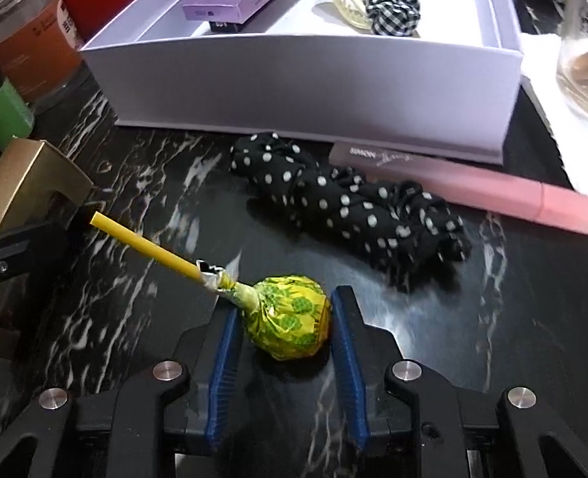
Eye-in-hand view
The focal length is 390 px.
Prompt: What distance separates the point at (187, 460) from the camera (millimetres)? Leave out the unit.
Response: 115

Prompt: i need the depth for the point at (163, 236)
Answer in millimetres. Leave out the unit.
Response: 167

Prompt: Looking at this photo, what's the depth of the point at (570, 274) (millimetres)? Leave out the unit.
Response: 123

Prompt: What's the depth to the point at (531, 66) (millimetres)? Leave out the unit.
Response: 180

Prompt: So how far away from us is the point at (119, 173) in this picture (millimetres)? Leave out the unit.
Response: 195

